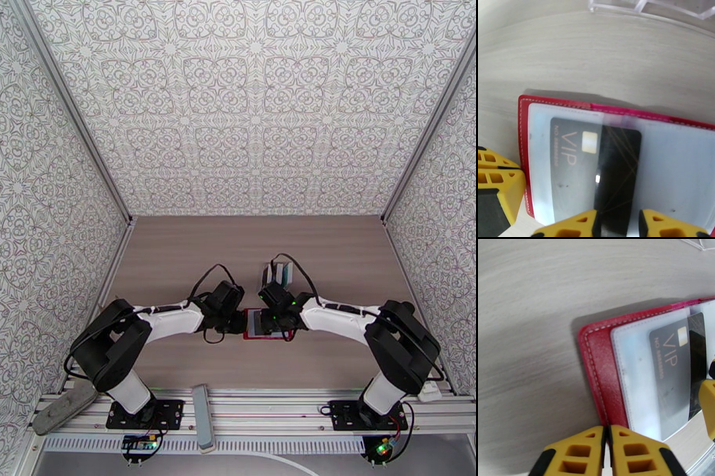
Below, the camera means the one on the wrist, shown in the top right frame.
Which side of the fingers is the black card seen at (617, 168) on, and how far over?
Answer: 0.5 cm left.
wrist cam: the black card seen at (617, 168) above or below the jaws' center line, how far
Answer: 2.5 cm up.
